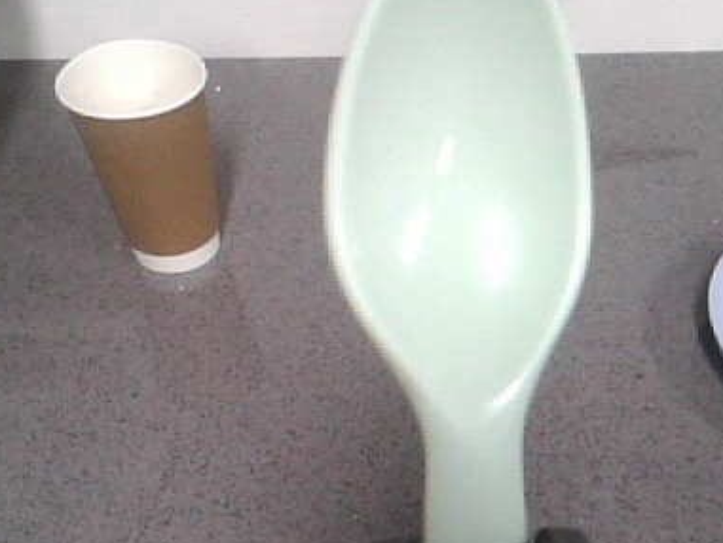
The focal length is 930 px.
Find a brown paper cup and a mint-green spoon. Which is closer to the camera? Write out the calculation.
Brown paper cup: at (147, 152), depth ≈ 55.9 cm
Mint-green spoon: at (462, 211), depth ≈ 14.7 cm
Comparison: 14.7 < 55.9
Closer to the camera: mint-green spoon
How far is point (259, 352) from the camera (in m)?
0.59
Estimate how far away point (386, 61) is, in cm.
14.9
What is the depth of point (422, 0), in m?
0.15
